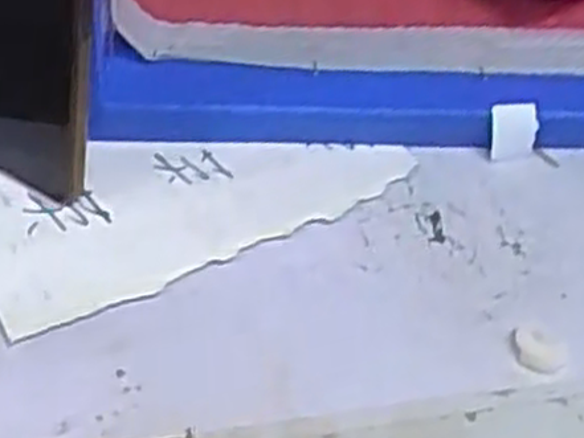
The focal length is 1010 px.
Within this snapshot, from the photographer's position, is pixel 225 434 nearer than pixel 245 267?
Yes

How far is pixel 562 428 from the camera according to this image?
387 millimetres

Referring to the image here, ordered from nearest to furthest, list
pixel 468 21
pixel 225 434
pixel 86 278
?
pixel 225 434 < pixel 86 278 < pixel 468 21

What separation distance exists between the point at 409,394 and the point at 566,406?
0.061 meters

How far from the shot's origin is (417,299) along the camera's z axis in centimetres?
42.3

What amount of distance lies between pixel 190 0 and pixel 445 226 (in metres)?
0.184

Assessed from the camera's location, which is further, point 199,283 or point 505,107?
point 505,107

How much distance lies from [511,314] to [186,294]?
136mm

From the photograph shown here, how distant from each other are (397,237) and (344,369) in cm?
8.1

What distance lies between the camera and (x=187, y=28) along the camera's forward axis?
0.514m

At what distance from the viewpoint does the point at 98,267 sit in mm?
420

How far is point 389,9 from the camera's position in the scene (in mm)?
539

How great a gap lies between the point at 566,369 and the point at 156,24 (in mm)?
259

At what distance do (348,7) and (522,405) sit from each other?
0.247 metres

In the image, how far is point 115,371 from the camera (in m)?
0.386

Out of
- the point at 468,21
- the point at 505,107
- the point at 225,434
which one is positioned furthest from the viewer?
the point at 468,21

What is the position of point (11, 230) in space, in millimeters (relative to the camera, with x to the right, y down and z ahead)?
(-123, 5, 437)

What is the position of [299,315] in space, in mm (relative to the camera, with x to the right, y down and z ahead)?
(3, 40, 413)

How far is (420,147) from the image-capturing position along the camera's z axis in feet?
1.607

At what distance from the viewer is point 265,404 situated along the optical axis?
0.378 metres

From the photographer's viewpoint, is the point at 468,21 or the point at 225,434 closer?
the point at 225,434

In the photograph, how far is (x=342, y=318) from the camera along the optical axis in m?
0.412

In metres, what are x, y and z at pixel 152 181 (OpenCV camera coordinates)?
(-0.065, -0.017, 0.465)
